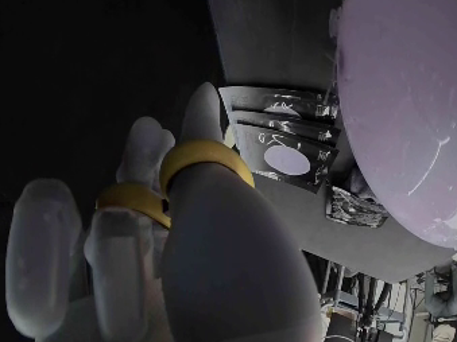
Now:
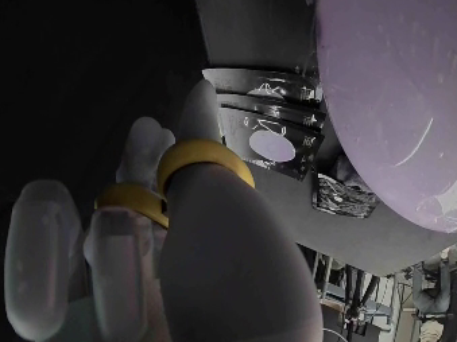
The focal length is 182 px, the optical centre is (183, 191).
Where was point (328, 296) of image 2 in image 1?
[340, 305]
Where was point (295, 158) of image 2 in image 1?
[310, 171]
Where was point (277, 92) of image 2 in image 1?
[292, 109]
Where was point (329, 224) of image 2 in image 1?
[342, 234]
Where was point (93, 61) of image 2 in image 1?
[107, 76]
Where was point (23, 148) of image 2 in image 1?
[39, 164]
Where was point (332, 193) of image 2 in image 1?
[345, 204]
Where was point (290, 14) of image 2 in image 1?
[307, 34]
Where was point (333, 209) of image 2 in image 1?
[346, 220]
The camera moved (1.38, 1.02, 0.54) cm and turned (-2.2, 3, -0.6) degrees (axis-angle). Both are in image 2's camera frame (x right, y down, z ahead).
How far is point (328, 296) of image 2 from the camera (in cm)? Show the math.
Match in image 1: (340, 305)
Lens distortion: too large to triangulate
Depth ≈ 87.2 cm
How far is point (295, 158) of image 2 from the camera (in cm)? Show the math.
Match in image 1: (310, 171)
Lens distortion: too large to triangulate
Depth ≈ 28.6 cm
